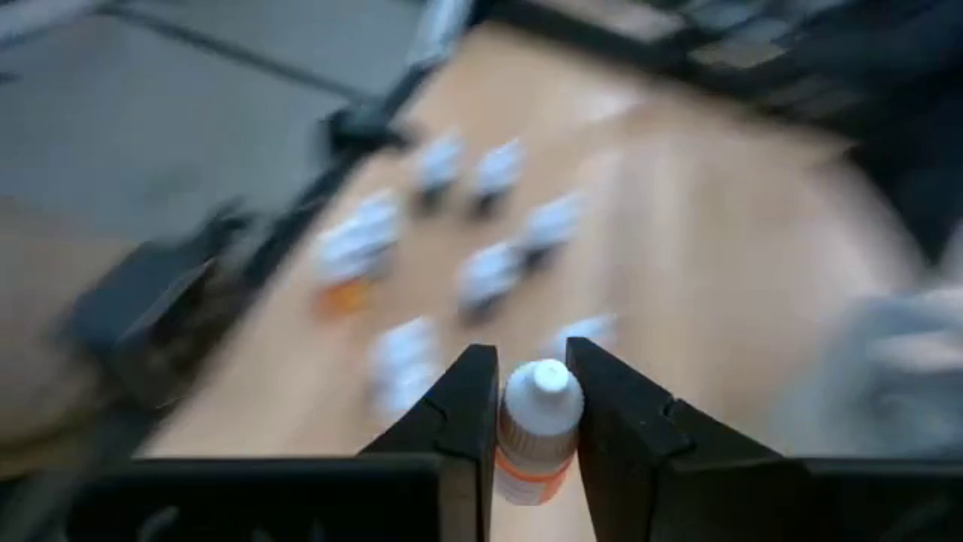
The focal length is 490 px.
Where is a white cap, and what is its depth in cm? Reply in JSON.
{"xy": [489, 271], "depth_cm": 22.3}
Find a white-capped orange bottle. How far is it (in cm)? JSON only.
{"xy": [543, 401], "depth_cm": 8.5}
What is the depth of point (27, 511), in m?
0.160
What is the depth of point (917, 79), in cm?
22.3
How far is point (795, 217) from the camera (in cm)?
38.4
